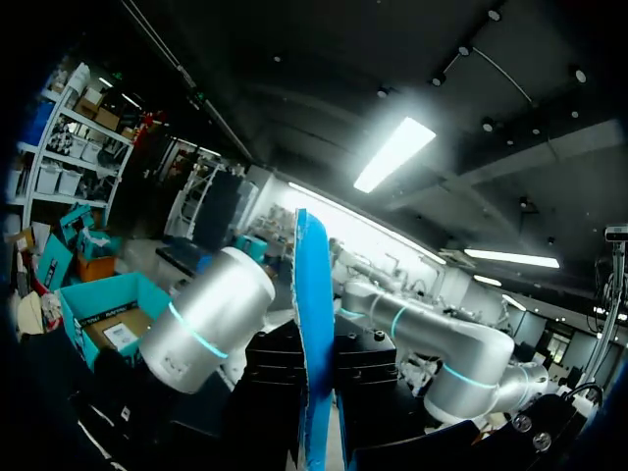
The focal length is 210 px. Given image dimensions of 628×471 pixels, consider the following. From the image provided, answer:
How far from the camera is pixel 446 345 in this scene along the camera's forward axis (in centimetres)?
30.0

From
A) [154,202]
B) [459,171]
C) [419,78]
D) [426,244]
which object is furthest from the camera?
[426,244]

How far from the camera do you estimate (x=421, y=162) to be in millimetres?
3031

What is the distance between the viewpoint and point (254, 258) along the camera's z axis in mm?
1997

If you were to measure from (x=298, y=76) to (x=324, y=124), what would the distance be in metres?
1.383

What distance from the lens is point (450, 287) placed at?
634.3cm

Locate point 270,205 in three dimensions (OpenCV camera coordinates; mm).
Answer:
(-1711, -1212, 6459)

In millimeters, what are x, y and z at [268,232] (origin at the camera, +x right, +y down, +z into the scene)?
(-1728, -348, 6348)

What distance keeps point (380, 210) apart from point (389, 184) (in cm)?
131.4

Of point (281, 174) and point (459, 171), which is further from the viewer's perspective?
point (281, 174)

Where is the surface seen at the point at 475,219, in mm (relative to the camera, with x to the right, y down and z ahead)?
(3411, -536, 3724)

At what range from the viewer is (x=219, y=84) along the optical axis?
7.300 ft

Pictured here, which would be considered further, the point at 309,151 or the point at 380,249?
the point at 380,249

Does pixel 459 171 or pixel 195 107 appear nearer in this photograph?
pixel 459 171

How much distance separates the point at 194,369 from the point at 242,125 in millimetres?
4702

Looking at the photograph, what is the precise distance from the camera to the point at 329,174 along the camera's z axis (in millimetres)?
6100

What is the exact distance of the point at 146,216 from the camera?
3028mm

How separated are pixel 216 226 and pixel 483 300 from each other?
858.4 cm

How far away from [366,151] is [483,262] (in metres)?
4.934

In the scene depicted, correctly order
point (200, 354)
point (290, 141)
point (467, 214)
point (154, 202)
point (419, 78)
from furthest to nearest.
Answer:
point (290, 141), point (467, 214), point (154, 202), point (419, 78), point (200, 354)

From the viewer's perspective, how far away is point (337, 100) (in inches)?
95.77

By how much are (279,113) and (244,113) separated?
74.0 centimetres

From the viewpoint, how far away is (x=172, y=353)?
14.4 cm
